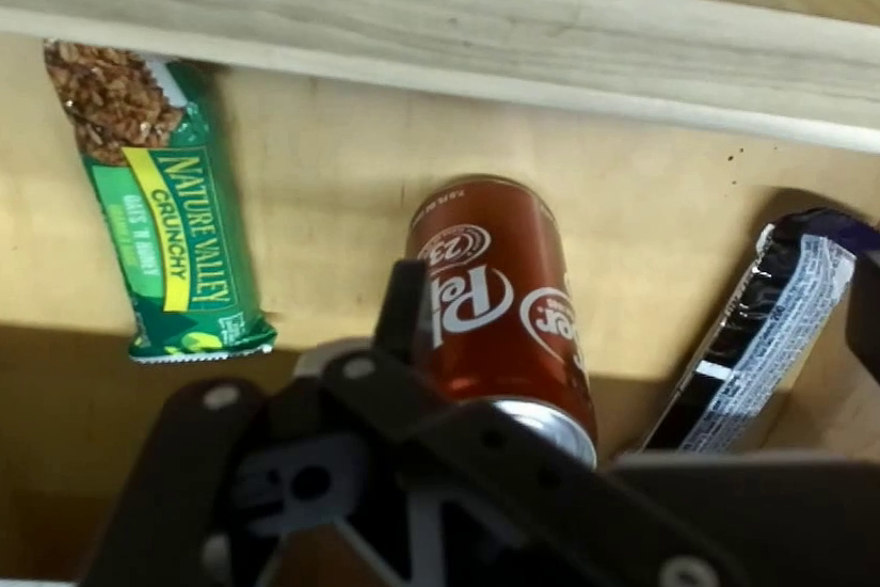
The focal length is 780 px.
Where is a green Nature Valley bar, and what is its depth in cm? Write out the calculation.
Location: (178, 228)
Edge pixels: (101, 213), (231, 174)
Size in pixels = √((231 − 101)² + (213 − 174)²) = 136 px
True size ≈ 4.2 cm
Distance from the camera = focal length × true size ÷ size in pixels = 780 × 4.2 ÷ 136 = 24.1 cm
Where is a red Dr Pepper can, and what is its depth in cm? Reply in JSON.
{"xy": [499, 295], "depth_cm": 21.9}
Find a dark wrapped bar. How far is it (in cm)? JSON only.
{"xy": [754, 346], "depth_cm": 30.3}
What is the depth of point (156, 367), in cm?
32.2
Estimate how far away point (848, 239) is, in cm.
28.2
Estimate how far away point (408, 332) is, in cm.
12.6
